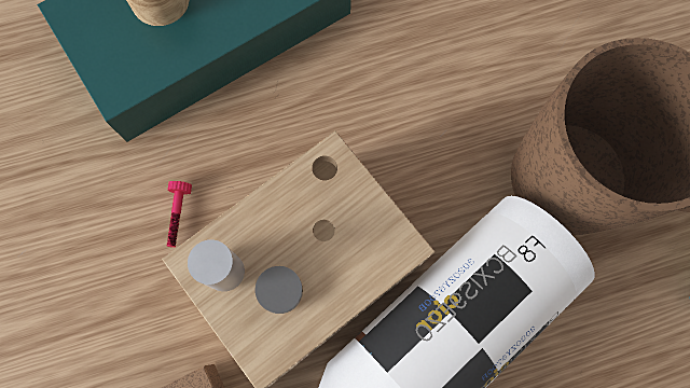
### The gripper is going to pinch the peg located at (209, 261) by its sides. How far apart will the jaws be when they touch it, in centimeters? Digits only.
2.1

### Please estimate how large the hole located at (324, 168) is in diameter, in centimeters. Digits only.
1.4

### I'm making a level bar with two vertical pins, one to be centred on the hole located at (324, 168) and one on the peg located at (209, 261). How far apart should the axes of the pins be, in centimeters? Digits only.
7.6

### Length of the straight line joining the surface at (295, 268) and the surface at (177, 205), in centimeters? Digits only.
10.5

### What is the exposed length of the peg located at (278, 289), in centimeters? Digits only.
1.0

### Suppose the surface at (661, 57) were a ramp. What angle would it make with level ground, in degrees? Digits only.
89

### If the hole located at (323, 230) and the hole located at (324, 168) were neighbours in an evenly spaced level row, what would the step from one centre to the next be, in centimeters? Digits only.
3.4

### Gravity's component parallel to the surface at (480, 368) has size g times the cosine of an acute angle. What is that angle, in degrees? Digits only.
53

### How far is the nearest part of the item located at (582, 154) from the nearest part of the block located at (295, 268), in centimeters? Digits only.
7.1

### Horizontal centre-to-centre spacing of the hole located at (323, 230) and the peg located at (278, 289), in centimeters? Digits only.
3.9

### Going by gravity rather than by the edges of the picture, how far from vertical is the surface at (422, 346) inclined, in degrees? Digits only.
76

